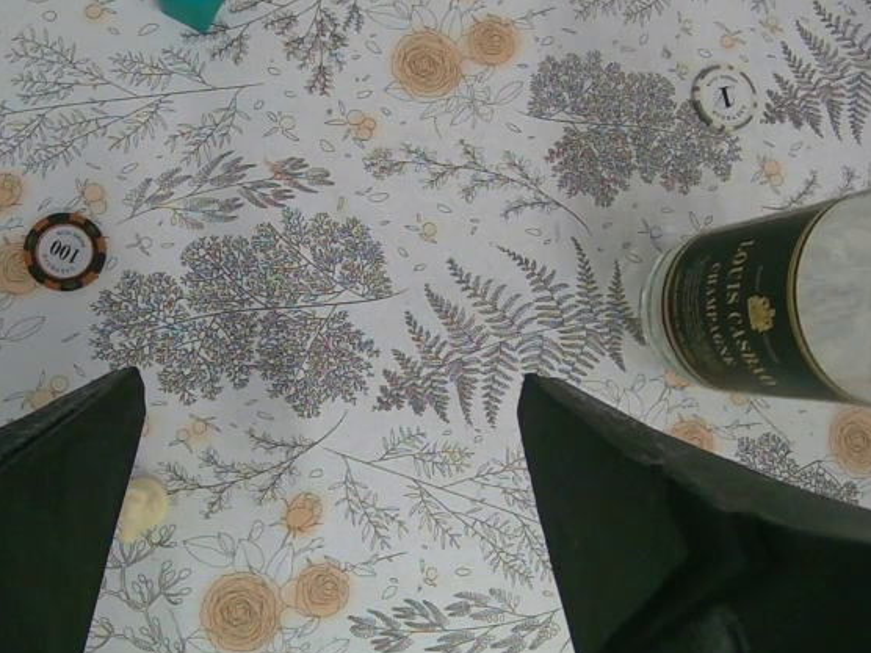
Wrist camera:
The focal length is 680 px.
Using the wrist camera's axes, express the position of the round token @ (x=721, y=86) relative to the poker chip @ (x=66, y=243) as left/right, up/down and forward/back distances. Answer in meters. 0.359 m right; 0.097 m up; 0.056 m forward
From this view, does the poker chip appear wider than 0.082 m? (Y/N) N
